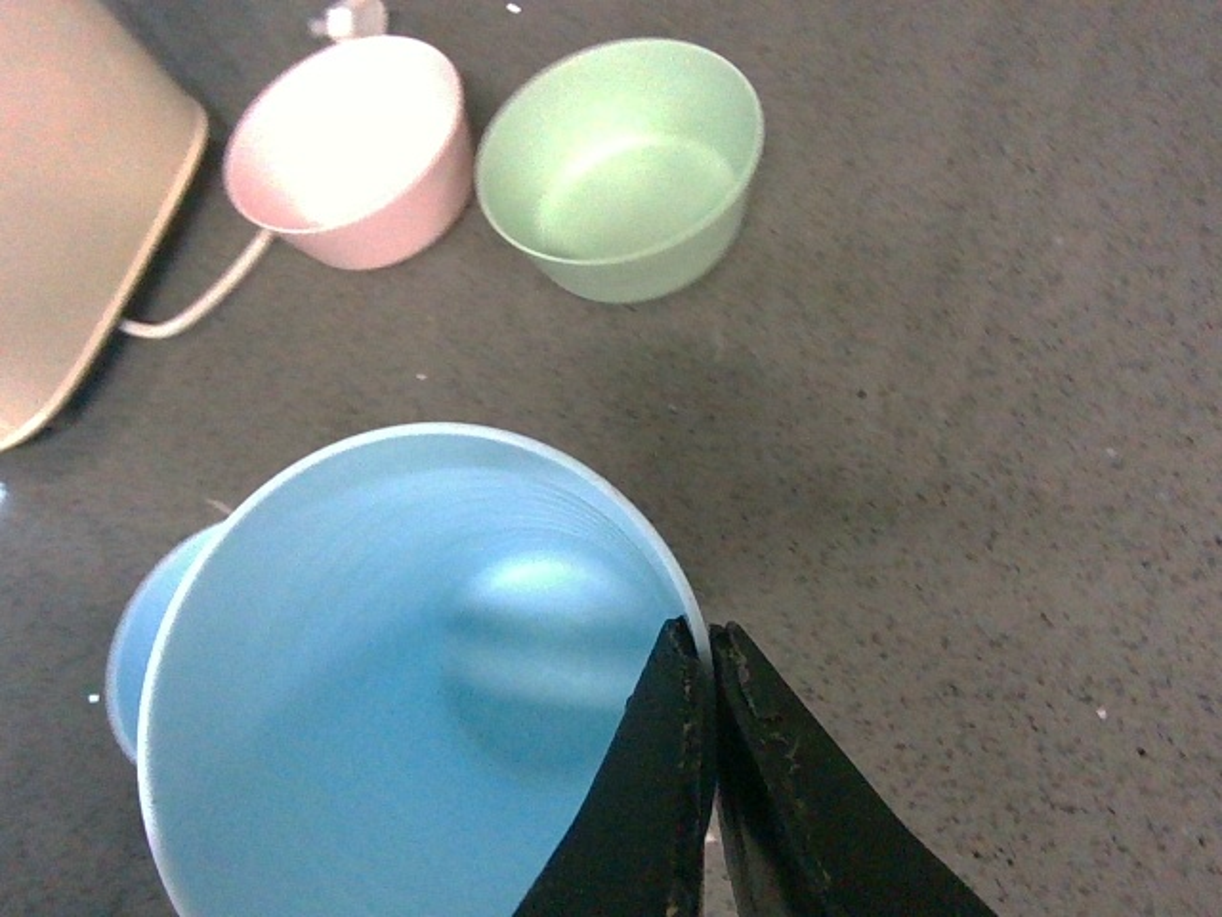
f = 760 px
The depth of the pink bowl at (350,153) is 0.392 meters.
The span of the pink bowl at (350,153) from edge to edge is 0.118 meters.
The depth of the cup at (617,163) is 0.358 meters.
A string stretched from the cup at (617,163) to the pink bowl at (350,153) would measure 0.144 meters.
